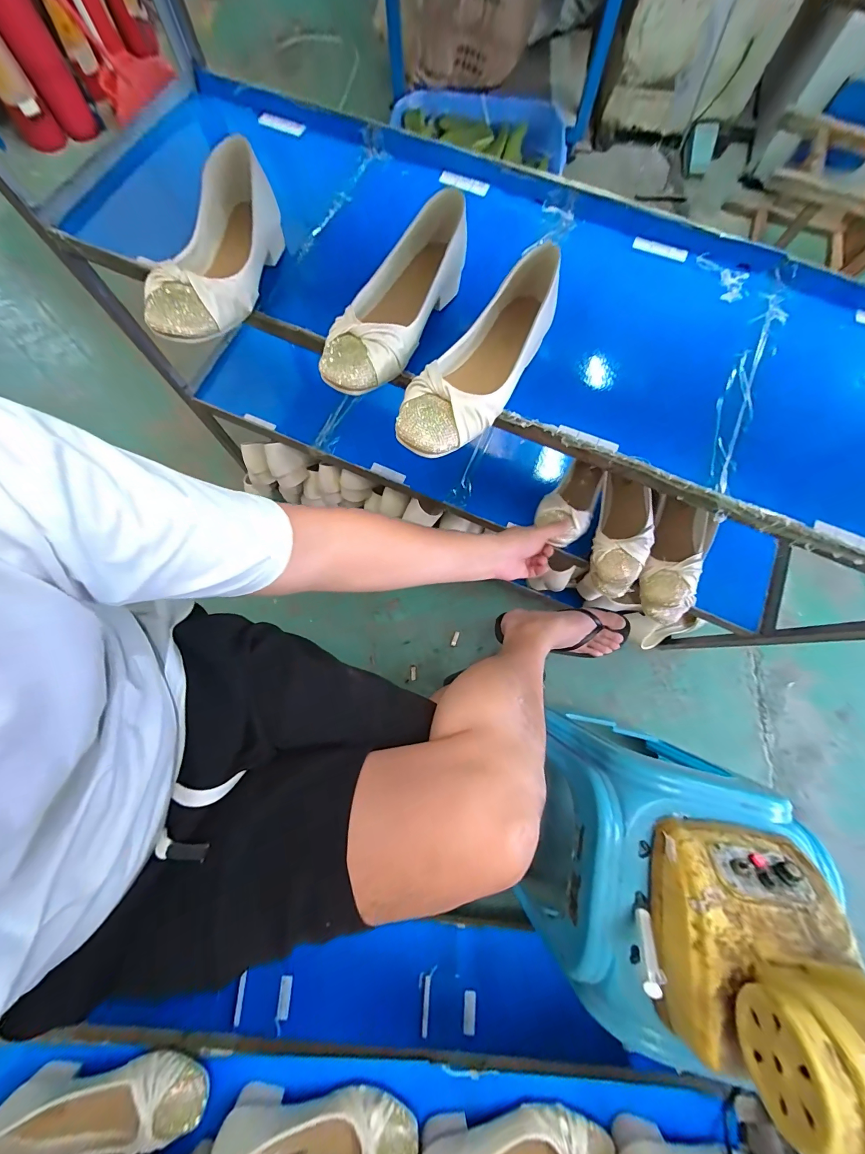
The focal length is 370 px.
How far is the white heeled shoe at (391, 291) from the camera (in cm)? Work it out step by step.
Edge pixels: (465, 200), (324, 382)
True size across the line of sight ≈ 25.2 cm
Size in the image = √((465 − 324)² + (382 − 200)²) = 230 px
Distance from the camera = focal length × true size ÷ size in the image = 370 × 25.2 ÷ 230 = 40.5 cm
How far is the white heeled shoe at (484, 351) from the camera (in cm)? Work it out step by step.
Edge pixels: (560, 253), (396, 438)
True size across the line of sight ≈ 25.6 cm
Size in the image = √((560 − 396)² + (438 − 253)²) = 247 px
Distance from the camera = focal length × true size ÷ size in the image = 370 × 25.6 ÷ 247 = 38.3 cm
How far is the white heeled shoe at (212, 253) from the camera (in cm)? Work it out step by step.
Edge pixels: (249, 143), (153, 332)
True size across the line of sight ≈ 23.1 cm
Size in the image = √((249 − 153)² + (332 − 143)²) = 212 px
Distance from the camera = focal length × true size ÷ size in the image = 370 × 23.1 ÷ 212 = 40.3 cm
